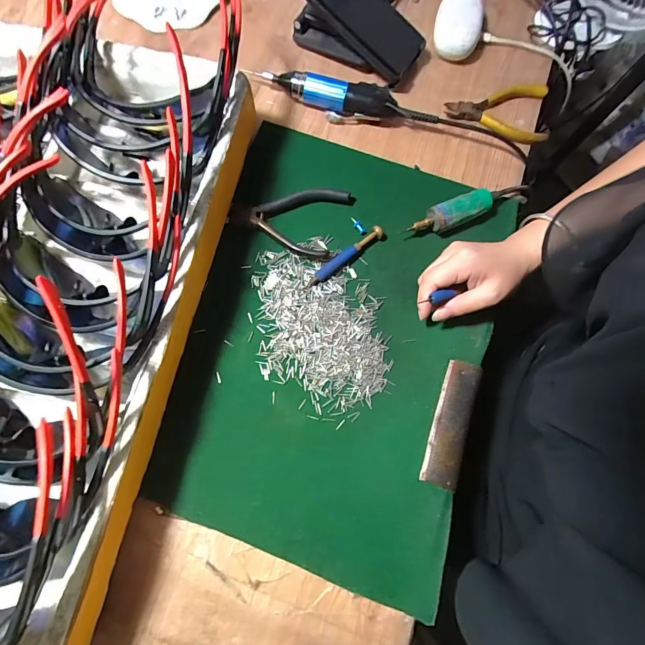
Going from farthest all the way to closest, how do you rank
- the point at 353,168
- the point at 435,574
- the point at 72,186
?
1. the point at 353,168
2. the point at 72,186
3. the point at 435,574

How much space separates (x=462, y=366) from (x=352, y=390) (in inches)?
4.41

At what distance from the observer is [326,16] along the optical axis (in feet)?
1.402

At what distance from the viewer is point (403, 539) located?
0.327 metres

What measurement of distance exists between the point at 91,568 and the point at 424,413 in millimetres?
296

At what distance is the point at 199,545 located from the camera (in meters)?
0.321

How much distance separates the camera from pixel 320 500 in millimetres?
338

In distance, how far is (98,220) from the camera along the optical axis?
380mm

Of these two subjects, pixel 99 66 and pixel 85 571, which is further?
pixel 99 66

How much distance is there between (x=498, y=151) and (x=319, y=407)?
36.8cm

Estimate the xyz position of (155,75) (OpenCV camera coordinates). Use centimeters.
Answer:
(-17.5, -25.9, 38.3)

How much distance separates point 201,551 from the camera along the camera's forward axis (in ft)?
1.051

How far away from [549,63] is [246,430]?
59.0 centimetres

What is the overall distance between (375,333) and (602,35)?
1.634ft

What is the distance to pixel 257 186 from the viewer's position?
42.1 centimetres

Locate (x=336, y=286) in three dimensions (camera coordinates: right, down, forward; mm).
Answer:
(14, -38, 388)

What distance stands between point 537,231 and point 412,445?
0.776ft

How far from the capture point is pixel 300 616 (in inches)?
12.28

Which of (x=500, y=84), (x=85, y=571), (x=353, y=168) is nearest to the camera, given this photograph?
(x=85, y=571)

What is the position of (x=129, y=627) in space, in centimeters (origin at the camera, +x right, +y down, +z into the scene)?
(-16.1, 25.4, 30.2)

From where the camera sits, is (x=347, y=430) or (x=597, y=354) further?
(x=347, y=430)

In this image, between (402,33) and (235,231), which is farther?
(402,33)

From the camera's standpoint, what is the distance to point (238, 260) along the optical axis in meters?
0.390
